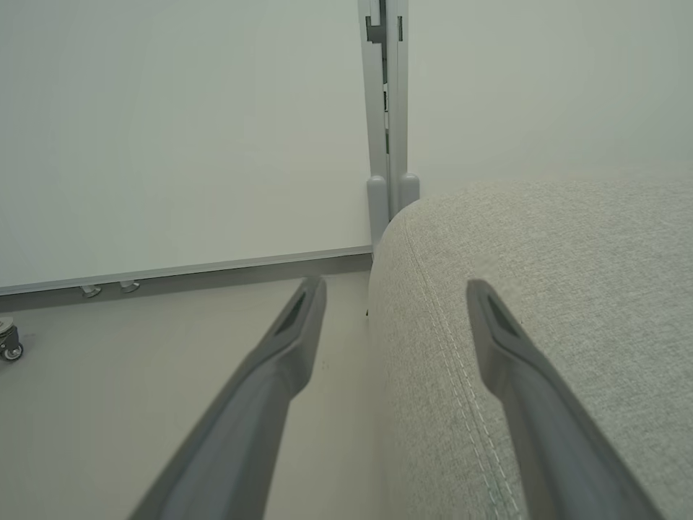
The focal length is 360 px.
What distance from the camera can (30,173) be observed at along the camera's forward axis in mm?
666

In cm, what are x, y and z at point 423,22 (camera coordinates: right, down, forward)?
(12.5, -38.7, 55.9)

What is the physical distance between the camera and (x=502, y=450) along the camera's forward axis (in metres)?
0.15

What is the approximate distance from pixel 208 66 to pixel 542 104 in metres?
0.59

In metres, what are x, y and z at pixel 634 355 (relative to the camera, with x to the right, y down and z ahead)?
(0.138, 0.046, 0.154)

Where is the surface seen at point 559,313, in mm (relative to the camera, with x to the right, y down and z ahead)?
(120, 30, 188)

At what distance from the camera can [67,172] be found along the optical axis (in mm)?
670

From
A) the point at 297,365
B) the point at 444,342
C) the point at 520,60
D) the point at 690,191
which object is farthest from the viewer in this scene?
the point at 520,60

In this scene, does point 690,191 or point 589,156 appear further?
point 589,156

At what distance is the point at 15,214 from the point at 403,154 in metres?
0.75

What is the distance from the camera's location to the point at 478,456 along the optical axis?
0.16m

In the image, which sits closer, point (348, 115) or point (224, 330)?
point (348, 115)

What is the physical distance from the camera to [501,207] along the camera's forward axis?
29.7 cm

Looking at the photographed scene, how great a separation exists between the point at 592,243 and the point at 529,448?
218 mm

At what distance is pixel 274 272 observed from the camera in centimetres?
86.2

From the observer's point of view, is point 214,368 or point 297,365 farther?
point 214,368

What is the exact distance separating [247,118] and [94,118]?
25.0 centimetres

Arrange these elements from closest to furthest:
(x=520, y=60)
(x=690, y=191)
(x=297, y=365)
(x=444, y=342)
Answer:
1. (x=297, y=365)
2. (x=444, y=342)
3. (x=690, y=191)
4. (x=520, y=60)

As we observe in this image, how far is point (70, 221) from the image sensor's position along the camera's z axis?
0.72m

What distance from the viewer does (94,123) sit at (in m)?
0.63

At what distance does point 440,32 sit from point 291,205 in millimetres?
410

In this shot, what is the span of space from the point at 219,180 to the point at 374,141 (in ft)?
0.99

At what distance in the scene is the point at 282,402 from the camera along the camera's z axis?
8.0 cm
